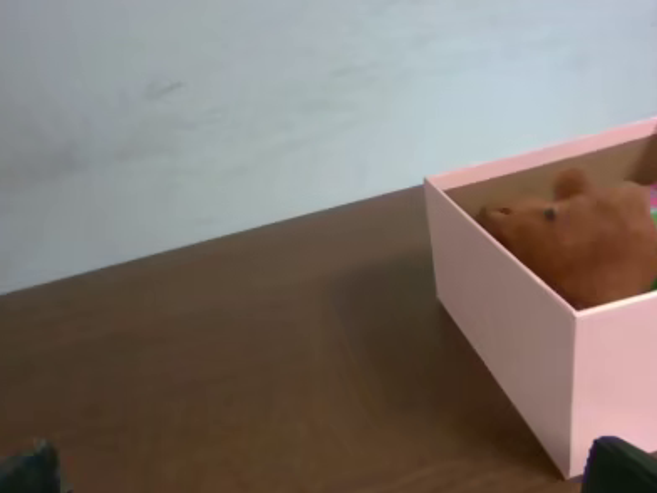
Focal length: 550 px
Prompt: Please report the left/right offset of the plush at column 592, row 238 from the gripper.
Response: 6.4 inches to the right

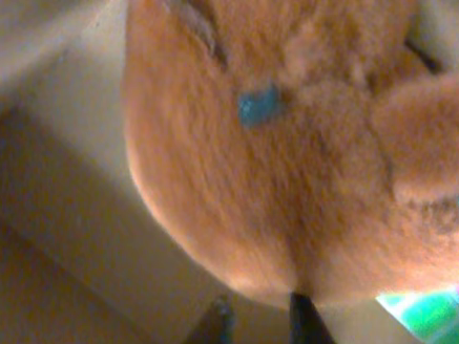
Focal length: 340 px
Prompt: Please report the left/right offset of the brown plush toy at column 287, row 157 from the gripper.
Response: 0.3 inches to the right

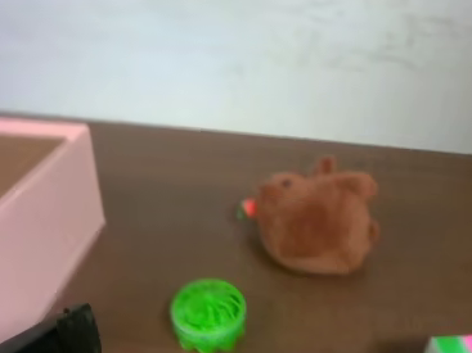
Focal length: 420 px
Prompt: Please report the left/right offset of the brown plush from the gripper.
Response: 0.5 inches to the right

